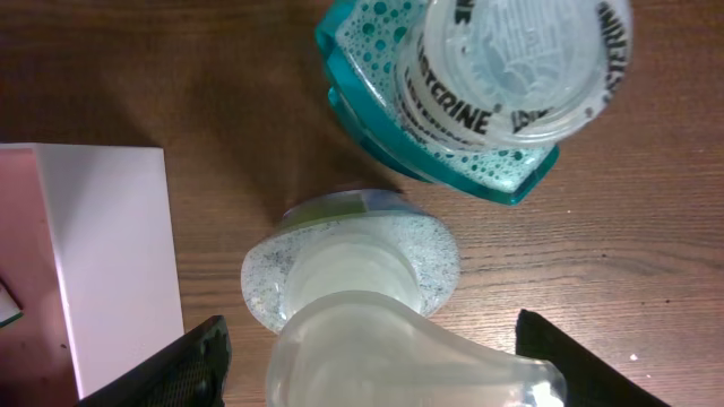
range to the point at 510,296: 0.244 m
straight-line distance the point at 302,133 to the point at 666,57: 0.231 m
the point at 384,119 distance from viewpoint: 0.096 m
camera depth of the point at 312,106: 0.222 m
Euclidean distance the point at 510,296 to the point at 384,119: 0.195 m
